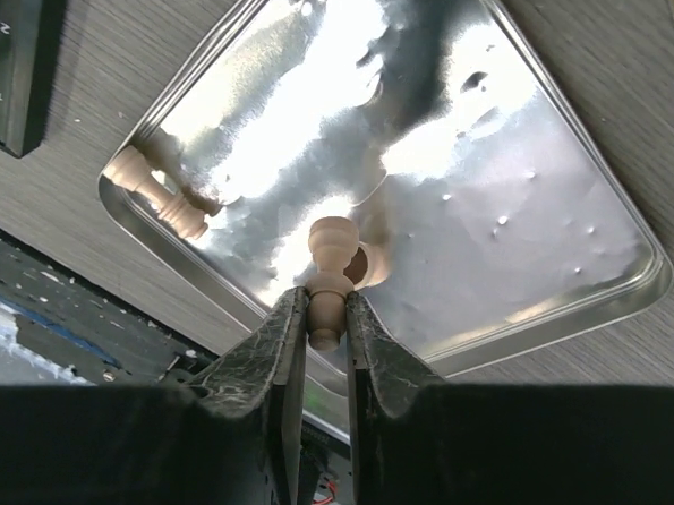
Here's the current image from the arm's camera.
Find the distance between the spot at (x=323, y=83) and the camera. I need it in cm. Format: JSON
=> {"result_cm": 17.4}
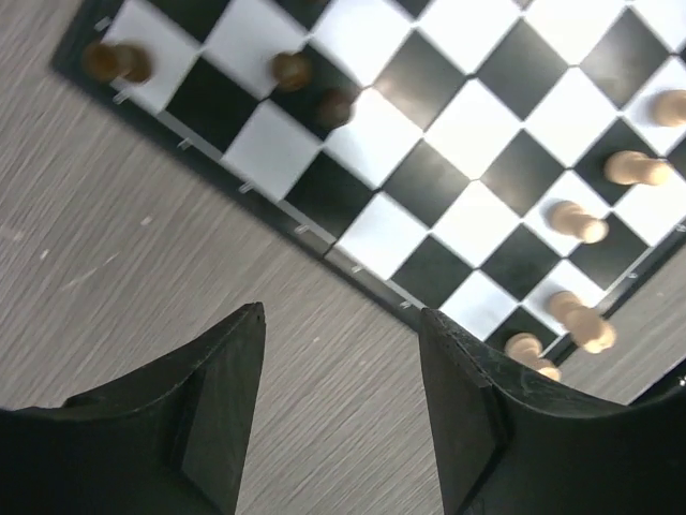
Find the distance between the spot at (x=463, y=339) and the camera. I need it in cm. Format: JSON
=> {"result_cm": 11.0}
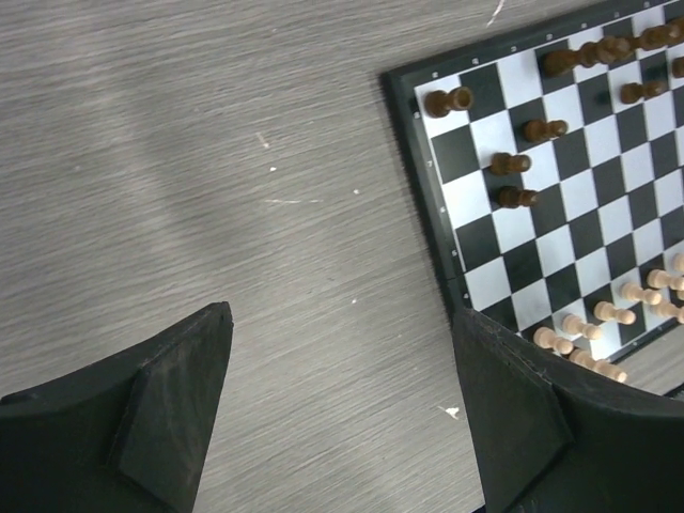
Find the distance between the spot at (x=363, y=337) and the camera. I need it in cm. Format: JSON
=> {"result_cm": 32.1}
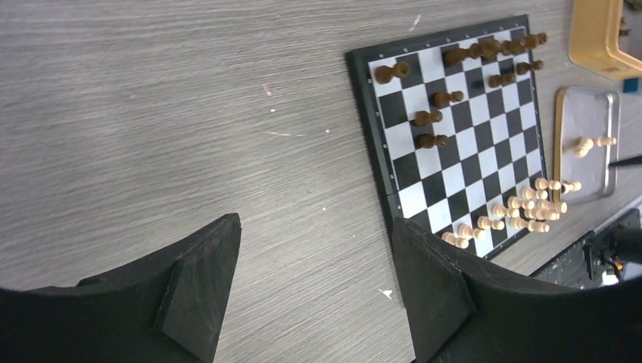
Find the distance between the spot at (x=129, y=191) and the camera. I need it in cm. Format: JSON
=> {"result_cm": 23.4}
